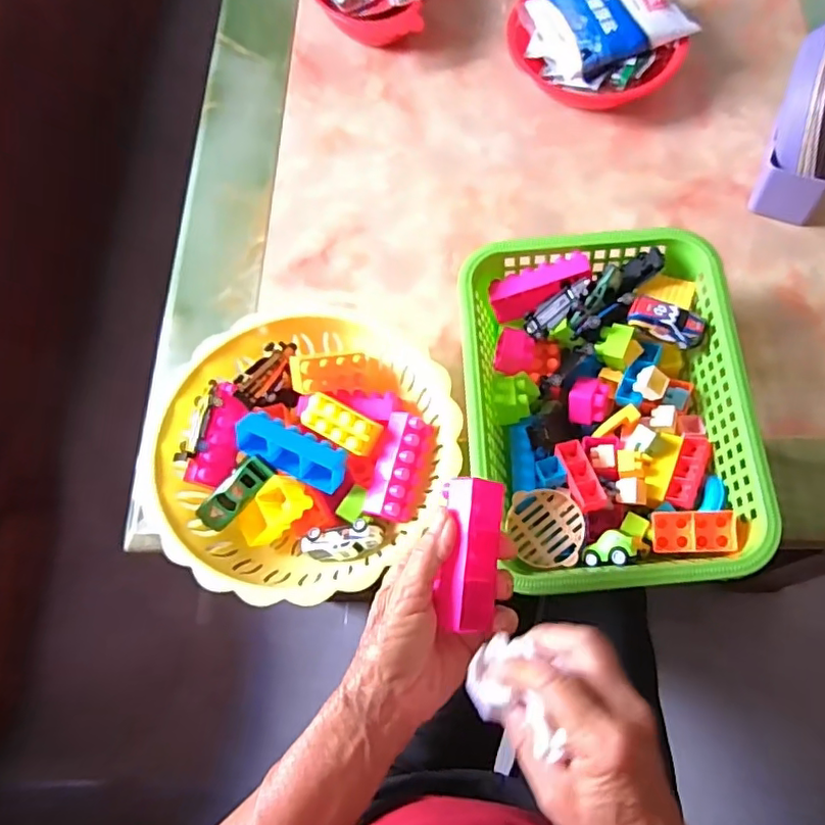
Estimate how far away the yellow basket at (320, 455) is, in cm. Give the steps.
Opposite edges: (137, 460), (462, 460)
Physical size ≈ 27.6 cm
Size in the image = 462 − 137 = 325 px
Focal length ≈ 600 px
Depth = focal length × physical size ÷ size in the image = 600 × 27.6 ÷ 325 = 51.0 cm
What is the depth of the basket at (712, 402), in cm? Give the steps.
Opposite edges: (622, 229), (622, 589)
Physical size ≈ 30.6 cm
Size in the image = 589 − 229 = 360 px
Depth = focal length × physical size ÷ size in the image = 600 × 30.6 ÷ 360 = 51.0 cm
